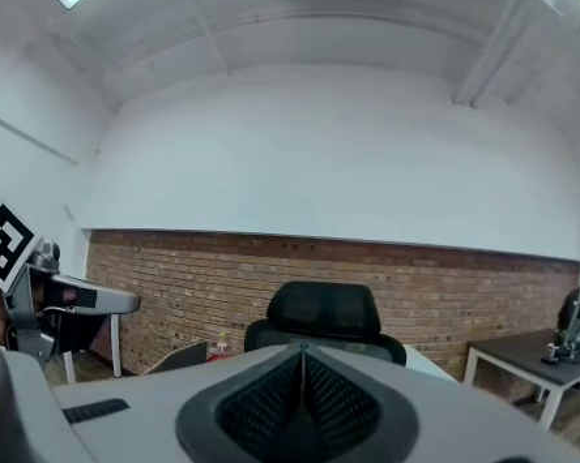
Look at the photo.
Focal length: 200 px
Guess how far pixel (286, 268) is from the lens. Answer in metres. About 1.28 m.
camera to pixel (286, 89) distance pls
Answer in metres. About 1.46 m.
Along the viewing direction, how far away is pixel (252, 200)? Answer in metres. About 1.28 m.
